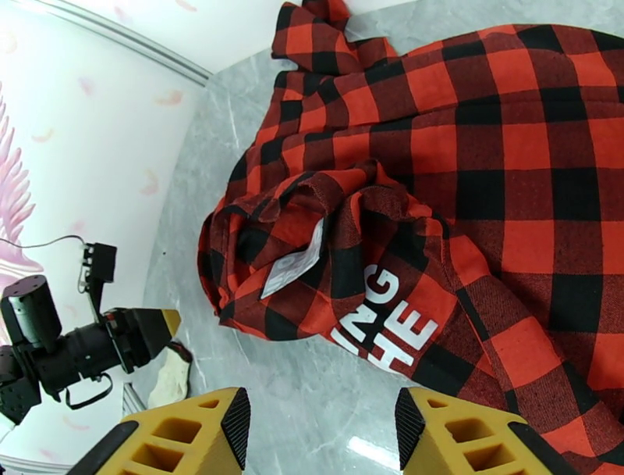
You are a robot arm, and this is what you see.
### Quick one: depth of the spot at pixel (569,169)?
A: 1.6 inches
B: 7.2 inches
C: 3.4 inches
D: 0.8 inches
B

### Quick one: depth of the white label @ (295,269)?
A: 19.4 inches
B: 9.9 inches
B

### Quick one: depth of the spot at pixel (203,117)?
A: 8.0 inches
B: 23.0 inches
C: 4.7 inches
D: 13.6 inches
B

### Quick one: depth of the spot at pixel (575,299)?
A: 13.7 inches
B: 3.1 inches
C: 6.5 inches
C

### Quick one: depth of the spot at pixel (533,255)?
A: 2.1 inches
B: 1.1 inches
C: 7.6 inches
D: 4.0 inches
C

